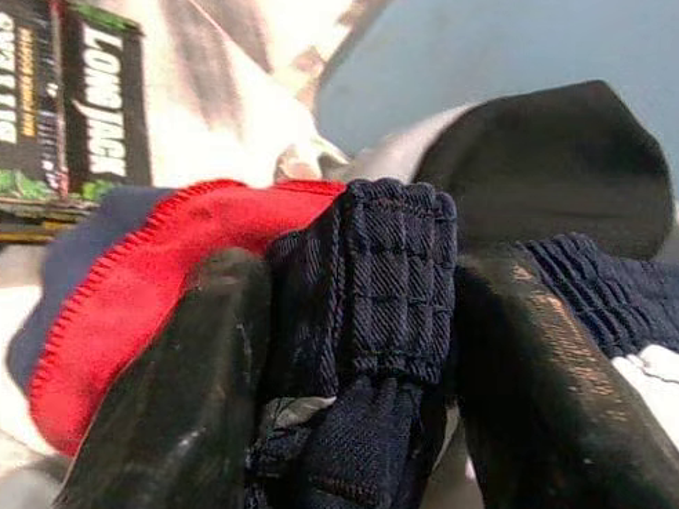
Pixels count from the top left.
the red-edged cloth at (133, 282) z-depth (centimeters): 11.0
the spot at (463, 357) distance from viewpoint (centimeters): 8.3
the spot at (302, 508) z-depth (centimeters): 6.9
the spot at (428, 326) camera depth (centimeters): 7.7
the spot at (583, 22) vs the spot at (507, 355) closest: spot at (507, 355)
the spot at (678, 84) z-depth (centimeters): 26.4
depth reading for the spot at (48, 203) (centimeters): 52.5
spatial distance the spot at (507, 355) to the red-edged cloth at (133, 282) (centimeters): 7.3
